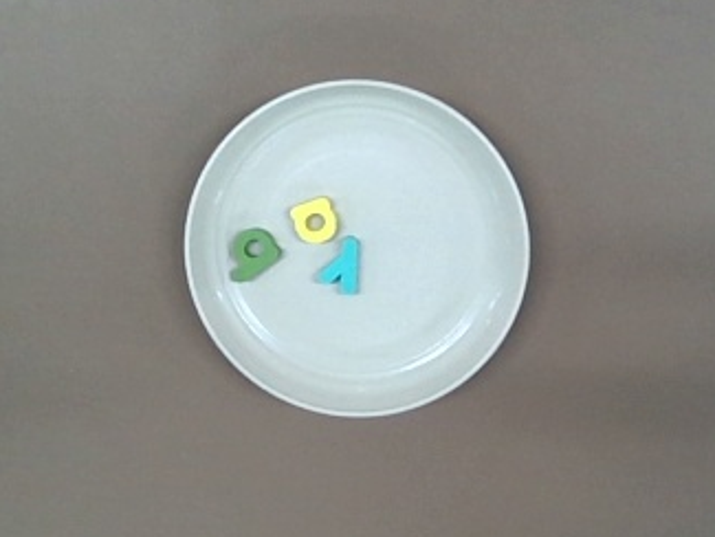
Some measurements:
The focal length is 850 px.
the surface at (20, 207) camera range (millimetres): 519
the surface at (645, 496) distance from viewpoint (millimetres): 542
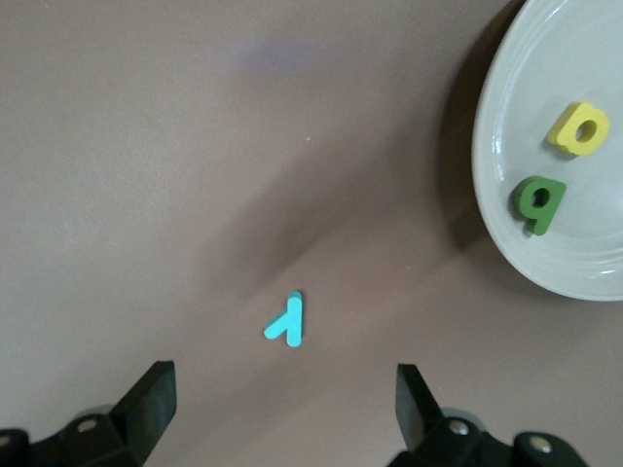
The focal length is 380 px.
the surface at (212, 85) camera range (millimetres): 187
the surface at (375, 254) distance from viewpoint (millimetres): 225
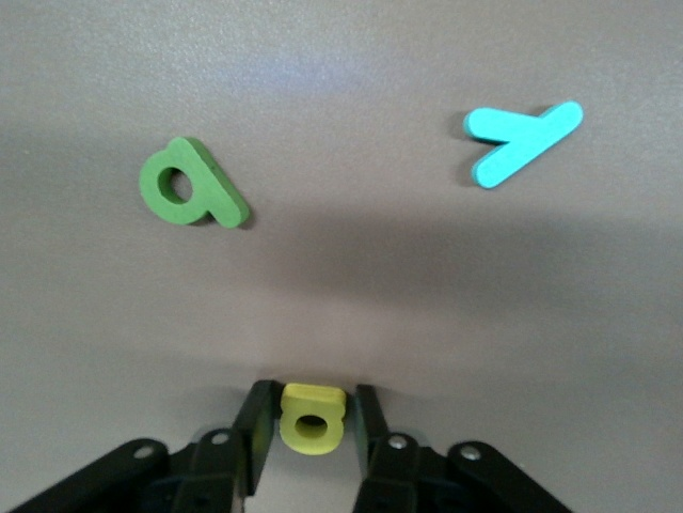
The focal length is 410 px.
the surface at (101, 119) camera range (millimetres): 133
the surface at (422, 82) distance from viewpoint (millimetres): 126
